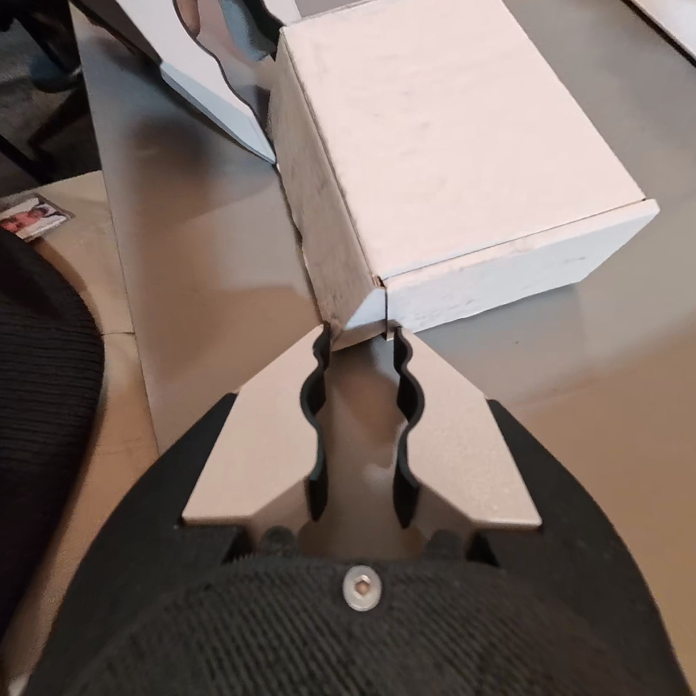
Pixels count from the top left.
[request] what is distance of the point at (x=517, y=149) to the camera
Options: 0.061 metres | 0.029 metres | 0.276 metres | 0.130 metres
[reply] 0.130 metres
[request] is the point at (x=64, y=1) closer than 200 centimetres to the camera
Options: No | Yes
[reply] Yes
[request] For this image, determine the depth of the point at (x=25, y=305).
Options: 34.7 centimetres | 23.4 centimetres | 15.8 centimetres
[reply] 23.4 centimetres
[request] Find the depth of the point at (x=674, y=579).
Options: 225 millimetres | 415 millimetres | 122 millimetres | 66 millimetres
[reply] 122 millimetres
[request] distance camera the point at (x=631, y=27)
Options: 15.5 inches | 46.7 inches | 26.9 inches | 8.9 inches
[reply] 8.9 inches
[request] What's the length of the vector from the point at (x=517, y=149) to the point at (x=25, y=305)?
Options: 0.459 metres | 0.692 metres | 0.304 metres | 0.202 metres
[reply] 0.304 metres
